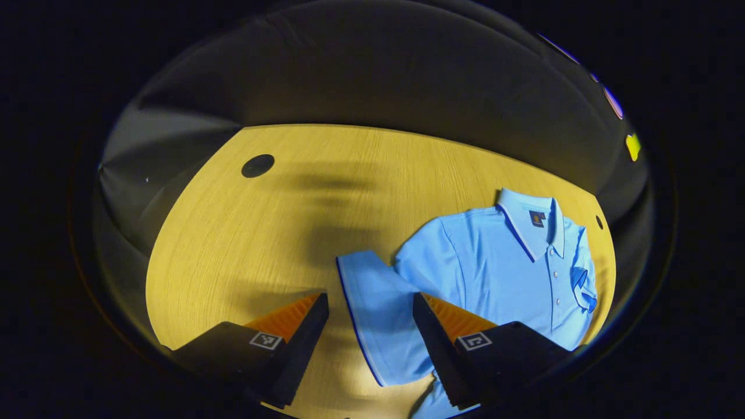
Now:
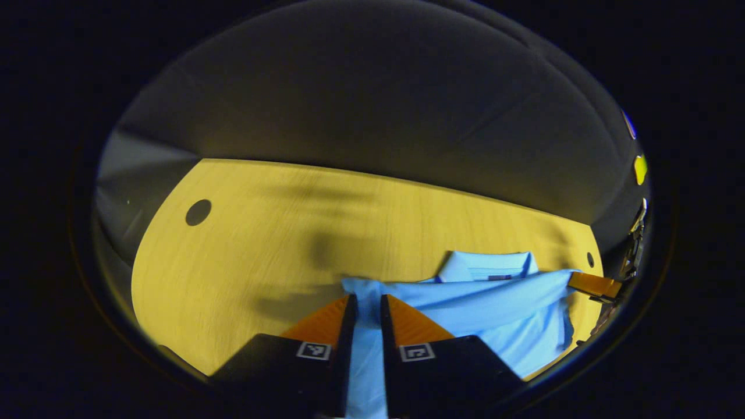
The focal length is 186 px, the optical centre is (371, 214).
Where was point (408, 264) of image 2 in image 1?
[481, 196]
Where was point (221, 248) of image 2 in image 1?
[291, 191]
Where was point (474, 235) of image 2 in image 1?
[517, 182]
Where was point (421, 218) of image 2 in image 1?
[478, 165]
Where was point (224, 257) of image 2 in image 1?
[297, 198]
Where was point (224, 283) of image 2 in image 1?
[301, 224]
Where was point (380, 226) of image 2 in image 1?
[451, 168]
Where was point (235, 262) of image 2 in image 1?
[314, 201]
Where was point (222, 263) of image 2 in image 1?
[295, 204]
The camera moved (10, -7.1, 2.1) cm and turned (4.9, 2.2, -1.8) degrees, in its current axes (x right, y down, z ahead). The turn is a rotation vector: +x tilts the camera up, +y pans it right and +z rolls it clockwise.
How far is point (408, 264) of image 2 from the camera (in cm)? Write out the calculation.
In image 1: (481, 196)
Lens distortion: too large to triangulate
Estimated depth ~ 21.2 cm
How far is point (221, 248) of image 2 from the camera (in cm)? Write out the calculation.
In image 1: (291, 191)
Lens distortion: too large to triangulate
Estimated depth ~ 19.1 cm
